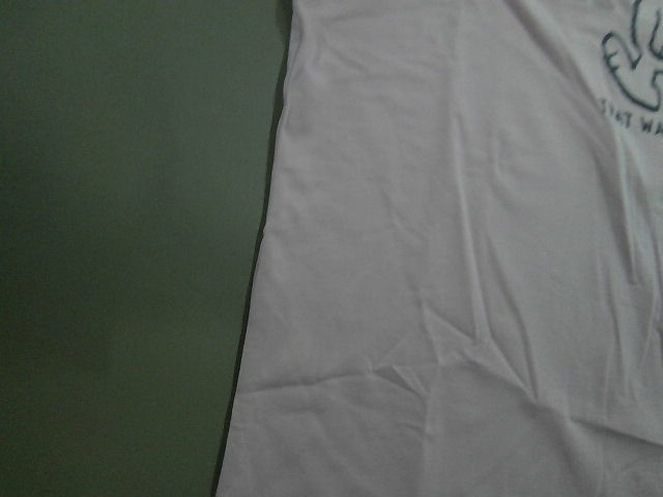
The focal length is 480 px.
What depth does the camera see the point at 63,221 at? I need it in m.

0.219

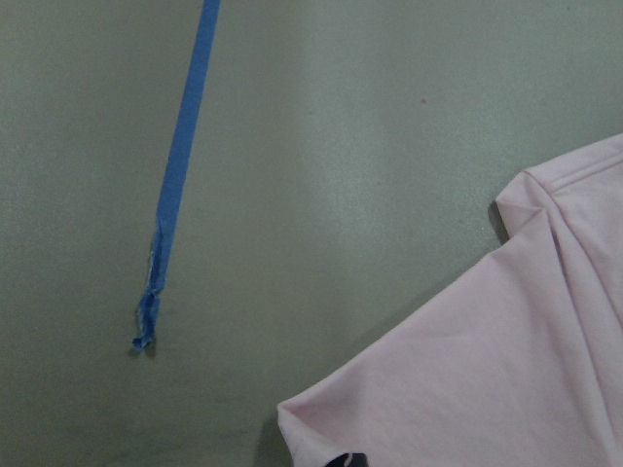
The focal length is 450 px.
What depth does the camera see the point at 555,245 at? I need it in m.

0.213

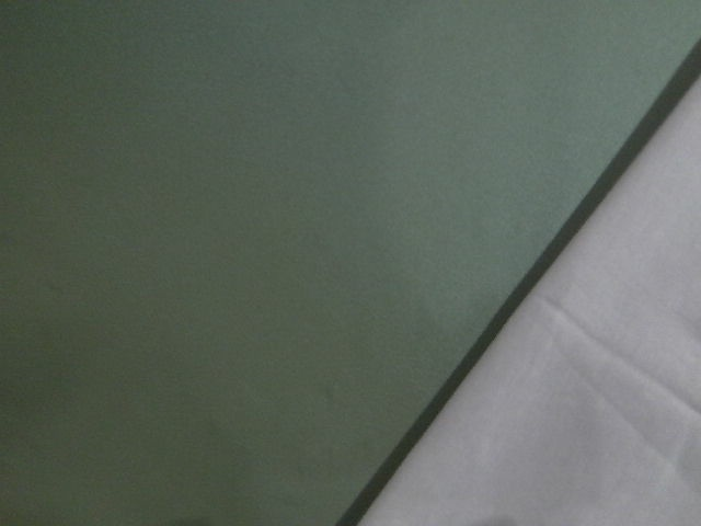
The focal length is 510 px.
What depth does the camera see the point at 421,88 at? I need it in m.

0.161

